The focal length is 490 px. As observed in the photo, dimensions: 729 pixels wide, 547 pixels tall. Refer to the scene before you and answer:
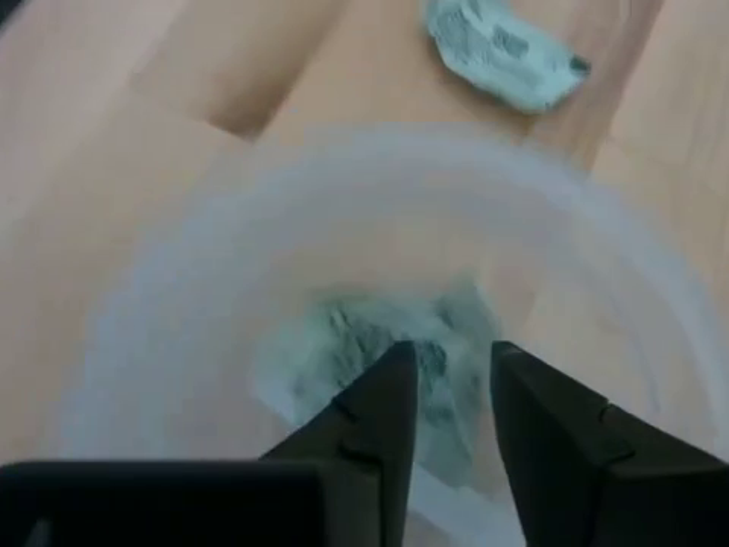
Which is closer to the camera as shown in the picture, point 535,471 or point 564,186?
point 535,471

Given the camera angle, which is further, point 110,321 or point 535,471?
point 110,321

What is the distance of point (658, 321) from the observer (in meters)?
0.131

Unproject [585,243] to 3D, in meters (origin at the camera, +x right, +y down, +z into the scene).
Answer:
(0.065, -0.009, 0.138)

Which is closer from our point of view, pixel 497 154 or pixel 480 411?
pixel 480 411

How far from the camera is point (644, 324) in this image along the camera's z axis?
131mm

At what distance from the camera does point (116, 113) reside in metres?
0.156

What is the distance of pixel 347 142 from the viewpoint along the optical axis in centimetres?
15.0

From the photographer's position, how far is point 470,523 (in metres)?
0.120

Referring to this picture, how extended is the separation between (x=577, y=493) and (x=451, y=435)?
6.5cm

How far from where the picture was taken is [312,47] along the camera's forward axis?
16.0 centimetres

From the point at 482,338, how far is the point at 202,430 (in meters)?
0.077

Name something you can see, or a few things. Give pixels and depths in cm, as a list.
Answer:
- pale green packet (356,357): 13.1 cm

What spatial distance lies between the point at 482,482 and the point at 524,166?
0.091m

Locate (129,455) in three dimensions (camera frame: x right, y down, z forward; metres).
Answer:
(-0.059, 0.046, 0.128)

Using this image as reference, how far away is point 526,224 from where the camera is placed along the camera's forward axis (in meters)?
0.140

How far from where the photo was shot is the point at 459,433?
0.125 meters

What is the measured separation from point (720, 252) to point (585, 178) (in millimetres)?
45
